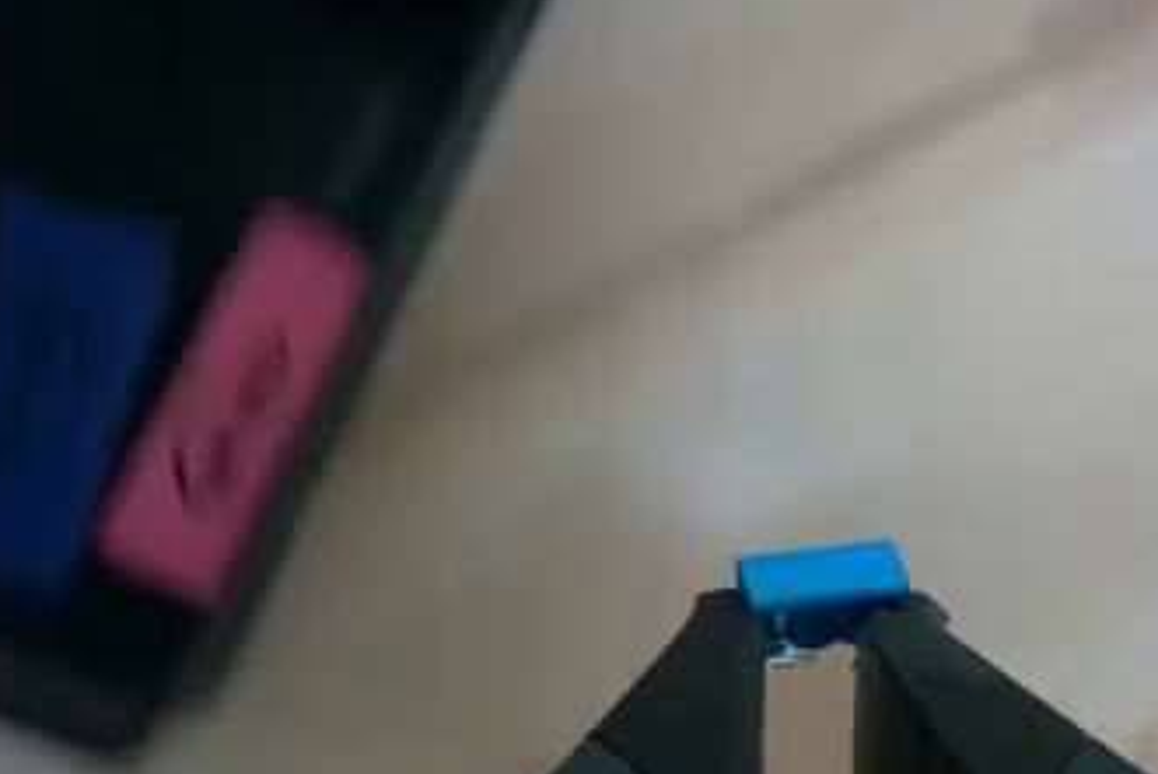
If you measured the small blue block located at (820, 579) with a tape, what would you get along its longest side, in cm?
It's 1.4 centimetres long.
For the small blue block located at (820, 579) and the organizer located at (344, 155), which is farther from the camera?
The organizer is deeper.
